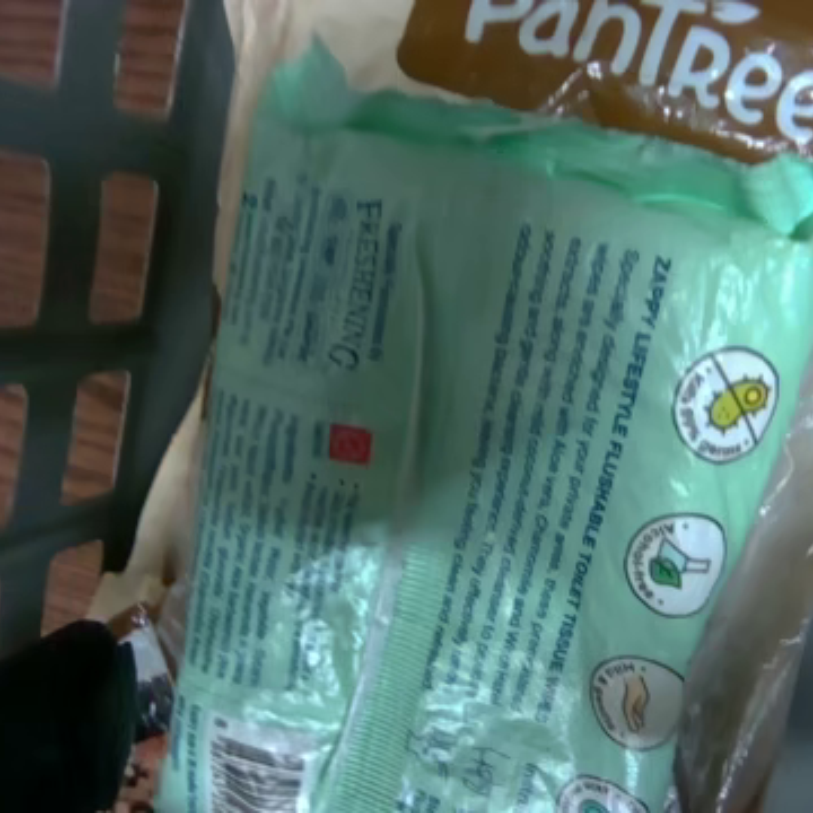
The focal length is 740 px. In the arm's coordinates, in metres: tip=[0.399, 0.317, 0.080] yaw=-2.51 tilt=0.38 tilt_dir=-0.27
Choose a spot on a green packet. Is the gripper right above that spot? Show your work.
Green packet: pixel (527, 292)
Where the gripper would land: (470, 664)
Offset right in the picture ≈ 0.007 m
Offset up in the picture ≈ 0.048 m
Picture right, in the arm's axes = (cos(yaw), sin(yaw)) = (cos(-2.51), sin(-2.51)) = (-0.807, -0.590)
Picture up, in the arm's axes = (-sin(yaw), cos(yaw)) = (0.590, -0.807)
Move = offset right × picture right + offset up × picture up = 0.007 × (-0.807, -0.590) + 0.048 × (0.590, -0.807) = (0.023, -0.043) m
New position = tip + move = (0.399, 0.317) + (0.023, -0.043) = (0.422, 0.274) m
Length of the move = √(0.023² + (-0.043)²) = 0.049 m
Lined up (within 0.02 m)? 0.049 ≥ 0.02, so no
